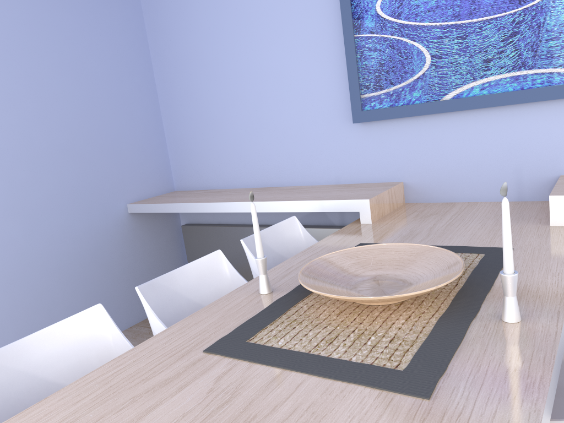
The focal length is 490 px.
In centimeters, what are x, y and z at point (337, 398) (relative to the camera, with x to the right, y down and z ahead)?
(11, 38, 99)

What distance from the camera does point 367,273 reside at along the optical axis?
1615 mm

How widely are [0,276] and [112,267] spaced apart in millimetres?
721

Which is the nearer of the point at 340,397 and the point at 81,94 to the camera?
the point at 340,397

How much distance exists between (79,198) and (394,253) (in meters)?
2.21

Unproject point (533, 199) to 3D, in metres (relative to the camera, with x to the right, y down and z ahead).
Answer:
(1.22, -0.06, 2.38)

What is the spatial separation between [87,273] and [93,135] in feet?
2.93

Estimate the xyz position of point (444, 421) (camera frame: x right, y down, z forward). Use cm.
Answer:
(29, 37, 87)

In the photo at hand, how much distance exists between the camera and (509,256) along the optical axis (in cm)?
117

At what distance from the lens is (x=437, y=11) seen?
235 cm

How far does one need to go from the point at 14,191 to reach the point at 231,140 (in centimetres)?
136

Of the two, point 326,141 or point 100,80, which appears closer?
point 326,141

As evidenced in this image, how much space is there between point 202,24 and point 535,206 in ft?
7.57

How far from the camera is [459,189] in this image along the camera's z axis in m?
2.56

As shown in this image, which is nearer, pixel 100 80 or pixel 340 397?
pixel 340 397

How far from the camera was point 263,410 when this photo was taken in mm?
980

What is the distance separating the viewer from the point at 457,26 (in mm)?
2318

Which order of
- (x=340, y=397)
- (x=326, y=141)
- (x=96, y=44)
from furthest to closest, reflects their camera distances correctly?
(x=96, y=44)
(x=326, y=141)
(x=340, y=397)

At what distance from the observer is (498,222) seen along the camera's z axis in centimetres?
210

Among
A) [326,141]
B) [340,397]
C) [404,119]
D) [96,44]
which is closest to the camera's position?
[340,397]

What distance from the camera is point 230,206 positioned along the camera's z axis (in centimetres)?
286

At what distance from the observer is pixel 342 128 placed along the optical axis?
2851 mm

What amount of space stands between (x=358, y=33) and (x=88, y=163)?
6.10ft
